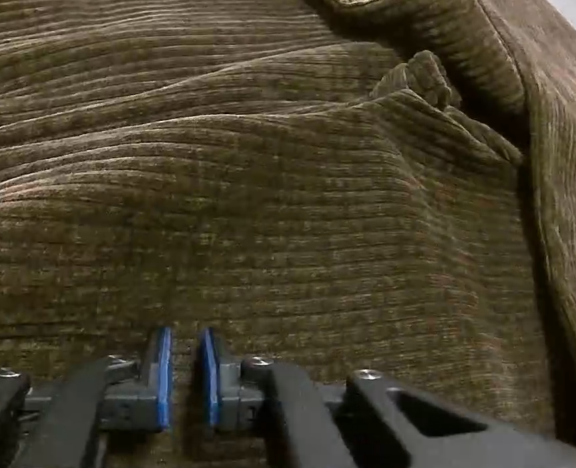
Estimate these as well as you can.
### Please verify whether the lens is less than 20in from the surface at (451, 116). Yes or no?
yes

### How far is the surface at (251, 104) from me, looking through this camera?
8.6in

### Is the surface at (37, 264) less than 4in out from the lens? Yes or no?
no

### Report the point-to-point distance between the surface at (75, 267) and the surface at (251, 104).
4.4in

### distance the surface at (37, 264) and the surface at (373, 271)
5.0in

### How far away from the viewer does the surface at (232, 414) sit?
4.1in

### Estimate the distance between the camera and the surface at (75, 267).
5.7in

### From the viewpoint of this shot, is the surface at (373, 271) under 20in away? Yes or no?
yes

